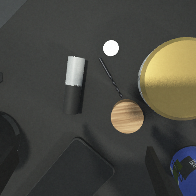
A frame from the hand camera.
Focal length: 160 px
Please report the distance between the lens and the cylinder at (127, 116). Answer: Roughly 18.5 centimeters.
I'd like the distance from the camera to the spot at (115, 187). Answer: Roughly 22.4 centimeters.
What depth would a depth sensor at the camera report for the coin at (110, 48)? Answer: Roughly 20.2 centimeters.
